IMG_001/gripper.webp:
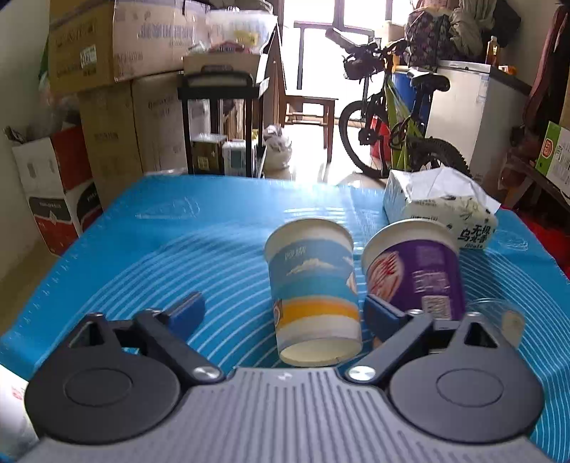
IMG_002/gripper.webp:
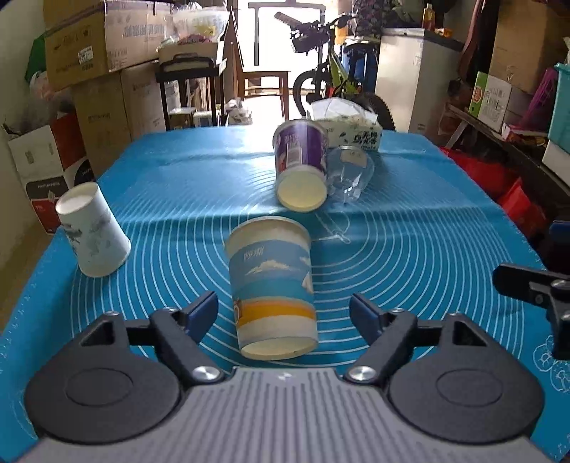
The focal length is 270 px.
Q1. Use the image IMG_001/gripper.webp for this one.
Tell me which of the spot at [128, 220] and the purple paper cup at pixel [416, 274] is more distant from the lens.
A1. The spot at [128, 220] is more distant.

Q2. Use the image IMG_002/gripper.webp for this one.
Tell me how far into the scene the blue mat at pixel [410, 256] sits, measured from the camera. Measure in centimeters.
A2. That's 26.3 centimetres.

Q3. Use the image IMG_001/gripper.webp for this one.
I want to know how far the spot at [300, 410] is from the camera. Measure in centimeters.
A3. Somewhere near 4.8 centimetres.

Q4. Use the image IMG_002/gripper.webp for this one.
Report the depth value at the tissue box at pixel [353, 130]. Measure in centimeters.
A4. Close to 44.2 centimetres.

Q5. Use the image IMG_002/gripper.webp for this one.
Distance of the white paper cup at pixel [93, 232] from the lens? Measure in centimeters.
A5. I'd estimate 20.4 centimetres.

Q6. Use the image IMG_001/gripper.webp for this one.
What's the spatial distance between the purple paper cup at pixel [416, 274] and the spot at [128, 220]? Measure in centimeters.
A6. Straight line: 31.7 centimetres.

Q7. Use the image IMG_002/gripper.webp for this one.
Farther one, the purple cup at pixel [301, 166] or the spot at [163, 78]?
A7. It would be the spot at [163, 78].

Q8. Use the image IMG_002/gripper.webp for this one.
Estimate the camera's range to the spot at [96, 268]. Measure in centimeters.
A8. Somewhere near 22.1 centimetres.

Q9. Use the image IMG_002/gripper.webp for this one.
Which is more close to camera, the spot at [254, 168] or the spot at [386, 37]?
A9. The spot at [254, 168] is closest.

